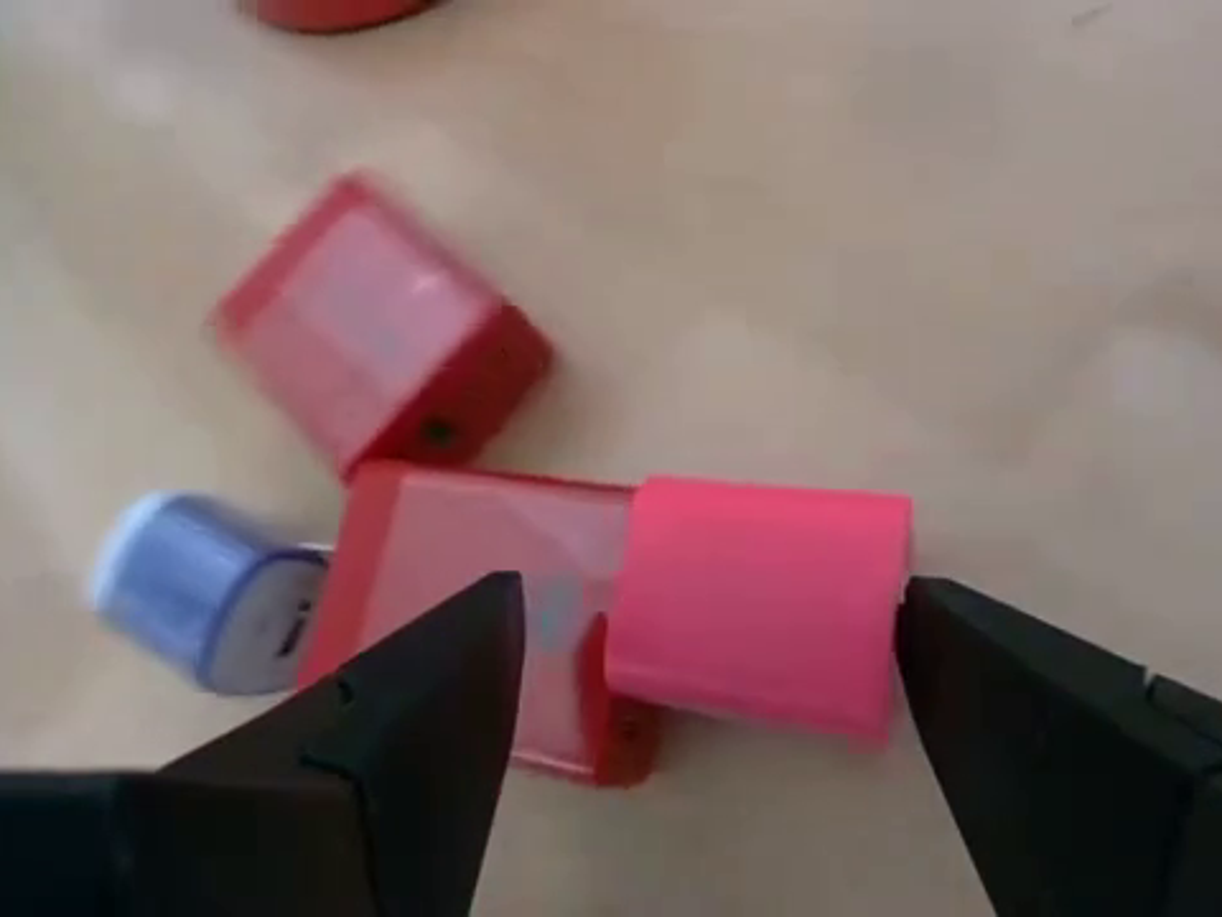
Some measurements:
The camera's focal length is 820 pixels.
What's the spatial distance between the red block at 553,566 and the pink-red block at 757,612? 3.3 centimetres
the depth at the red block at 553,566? 12.2 centimetres
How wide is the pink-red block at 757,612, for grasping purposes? 3.6 centimetres
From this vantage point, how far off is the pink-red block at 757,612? 10.4 centimetres
